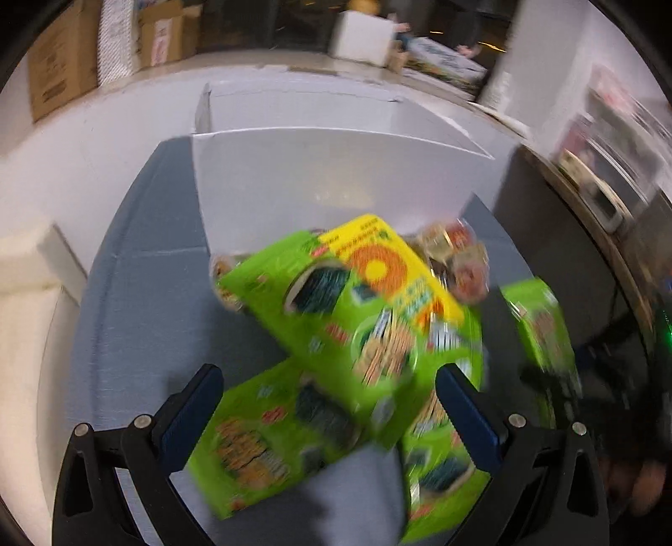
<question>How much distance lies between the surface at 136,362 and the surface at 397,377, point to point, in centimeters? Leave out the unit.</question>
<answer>18.4</answer>
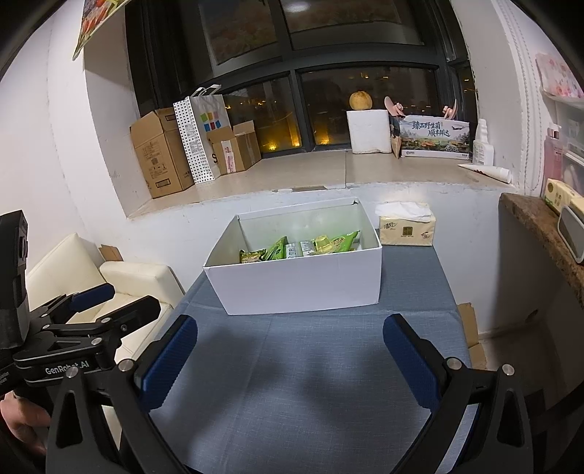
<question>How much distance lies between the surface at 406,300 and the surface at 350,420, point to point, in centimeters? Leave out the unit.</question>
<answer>22.7</answer>
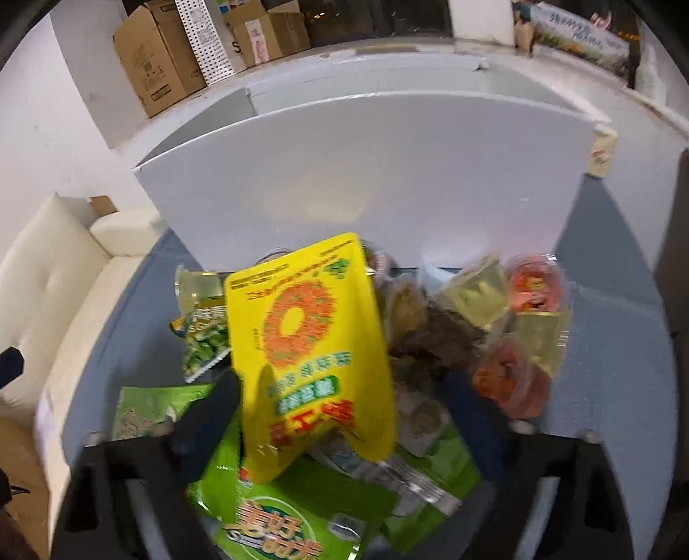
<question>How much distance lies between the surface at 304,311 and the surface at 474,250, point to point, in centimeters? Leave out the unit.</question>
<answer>12.0</answer>
